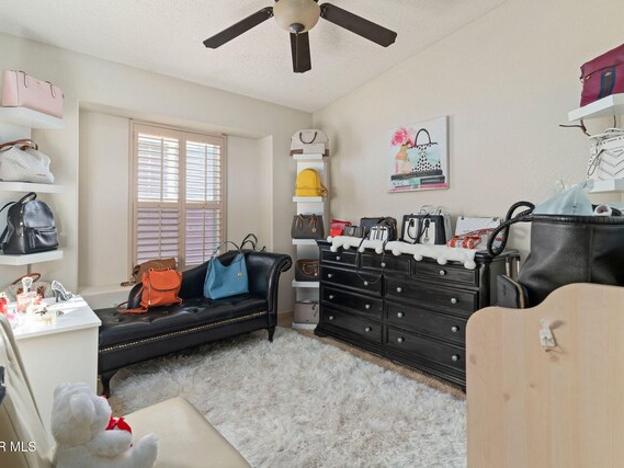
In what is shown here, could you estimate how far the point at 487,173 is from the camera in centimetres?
272

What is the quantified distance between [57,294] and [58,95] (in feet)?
4.97

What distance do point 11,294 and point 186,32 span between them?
237 cm

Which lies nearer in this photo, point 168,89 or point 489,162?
point 489,162

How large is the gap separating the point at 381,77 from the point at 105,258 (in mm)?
3373

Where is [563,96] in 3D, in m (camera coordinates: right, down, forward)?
(1.74, -0.95, 2.30)

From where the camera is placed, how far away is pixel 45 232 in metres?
2.43

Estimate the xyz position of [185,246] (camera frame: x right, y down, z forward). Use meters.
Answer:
(-1.42, 0.14, 3.72)

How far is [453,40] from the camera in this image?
2.91 metres

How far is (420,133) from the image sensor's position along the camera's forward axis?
124 inches

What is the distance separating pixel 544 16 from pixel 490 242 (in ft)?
7.74

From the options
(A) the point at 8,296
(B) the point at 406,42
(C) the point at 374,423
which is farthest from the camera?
(B) the point at 406,42

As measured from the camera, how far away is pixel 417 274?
264 cm

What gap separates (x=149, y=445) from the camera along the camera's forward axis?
3.22ft

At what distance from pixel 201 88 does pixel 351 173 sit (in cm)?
188

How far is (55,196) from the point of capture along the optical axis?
2.73m

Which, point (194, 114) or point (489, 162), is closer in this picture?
point (489, 162)

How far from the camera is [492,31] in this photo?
2644 millimetres

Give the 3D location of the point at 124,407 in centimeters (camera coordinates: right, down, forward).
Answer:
(-123, 114, 216)

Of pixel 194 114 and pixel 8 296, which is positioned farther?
pixel 194 114

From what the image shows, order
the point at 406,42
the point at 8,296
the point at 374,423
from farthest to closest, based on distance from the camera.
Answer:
the point at 406,42 → the point at 8,296 → the point at 374,423

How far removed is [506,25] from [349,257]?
88.7 inches

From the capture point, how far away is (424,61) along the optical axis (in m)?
3.12
